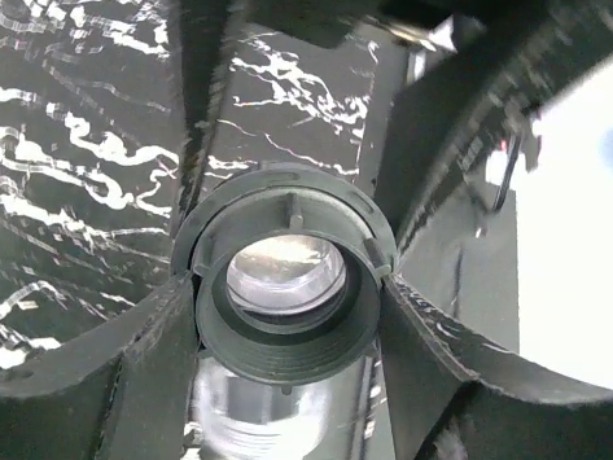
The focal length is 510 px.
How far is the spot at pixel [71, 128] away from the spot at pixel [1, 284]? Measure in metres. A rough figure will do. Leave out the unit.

0.14

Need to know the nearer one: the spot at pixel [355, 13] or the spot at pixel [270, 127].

spot at pixel [355, 13]

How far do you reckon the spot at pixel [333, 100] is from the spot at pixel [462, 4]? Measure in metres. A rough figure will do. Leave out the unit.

0.36

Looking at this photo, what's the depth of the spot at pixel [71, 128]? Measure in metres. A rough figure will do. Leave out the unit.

0.40

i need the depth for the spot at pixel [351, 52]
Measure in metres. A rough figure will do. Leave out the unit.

0.53

